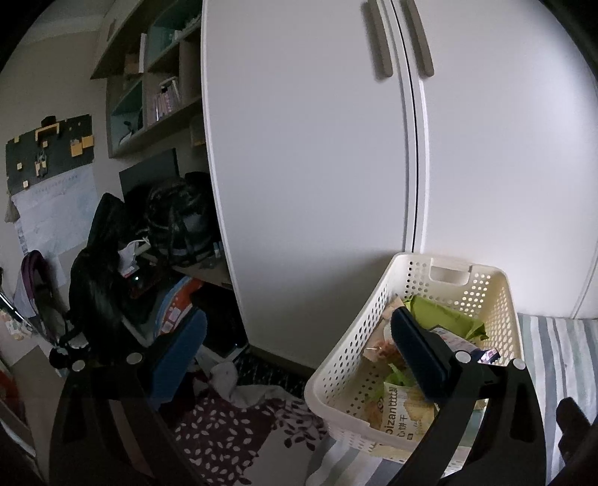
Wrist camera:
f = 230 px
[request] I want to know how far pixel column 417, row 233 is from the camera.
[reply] 35.0 cm
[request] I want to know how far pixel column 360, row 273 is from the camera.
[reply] 43.0 cm
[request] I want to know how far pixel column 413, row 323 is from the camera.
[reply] 9.4 cm
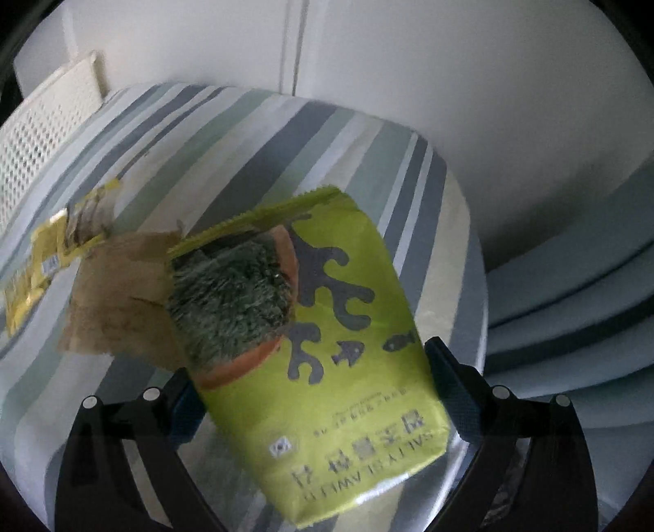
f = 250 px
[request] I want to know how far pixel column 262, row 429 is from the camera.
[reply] 6.5 cm
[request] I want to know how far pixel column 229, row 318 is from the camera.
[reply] 6.9 cm
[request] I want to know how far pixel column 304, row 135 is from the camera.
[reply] 21.1 cm
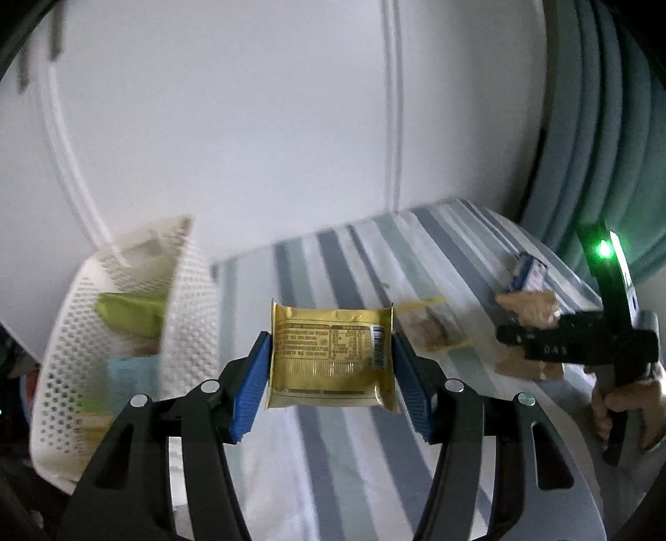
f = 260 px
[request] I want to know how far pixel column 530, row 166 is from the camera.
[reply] 47.8 cm
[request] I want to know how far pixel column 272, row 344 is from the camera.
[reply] 10.8 cm
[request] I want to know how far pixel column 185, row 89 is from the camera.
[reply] 19.7 cm
